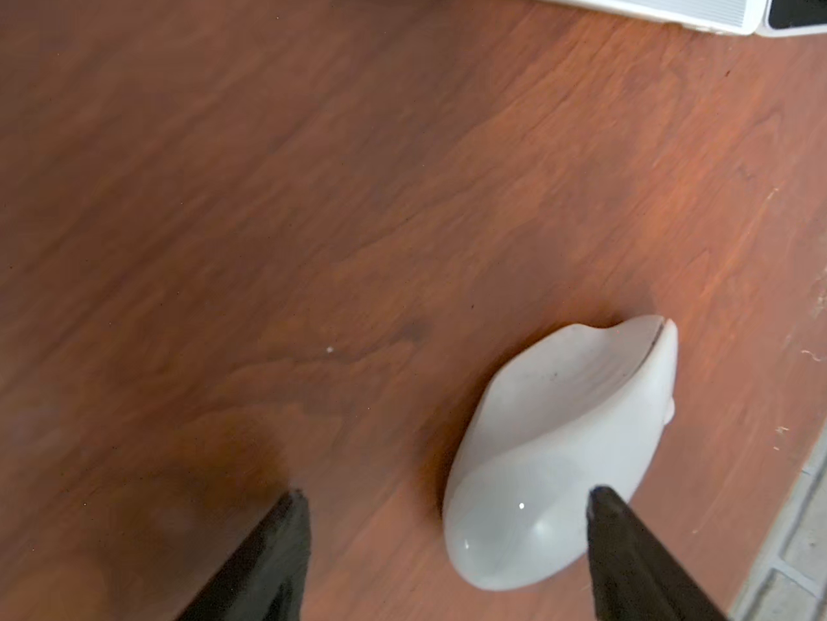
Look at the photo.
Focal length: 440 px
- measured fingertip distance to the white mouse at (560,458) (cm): 3.7
